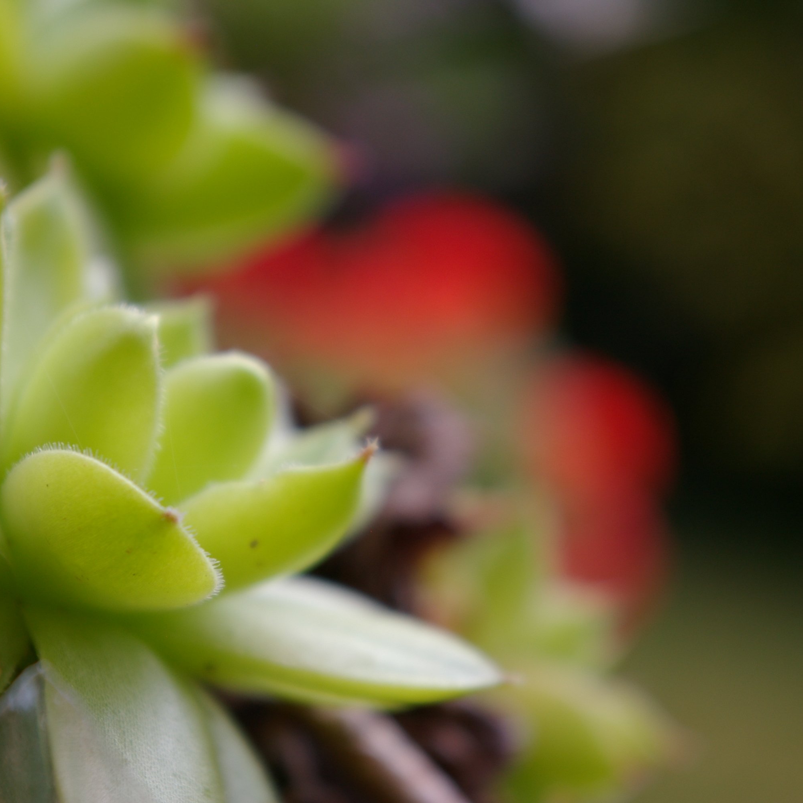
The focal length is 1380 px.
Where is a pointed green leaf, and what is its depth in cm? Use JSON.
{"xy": [316, 646], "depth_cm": 10.3}
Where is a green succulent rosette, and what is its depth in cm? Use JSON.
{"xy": [57, 506], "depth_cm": 8.9}
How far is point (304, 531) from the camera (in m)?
0.099
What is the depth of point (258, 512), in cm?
9.8
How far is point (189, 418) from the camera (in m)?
0.102
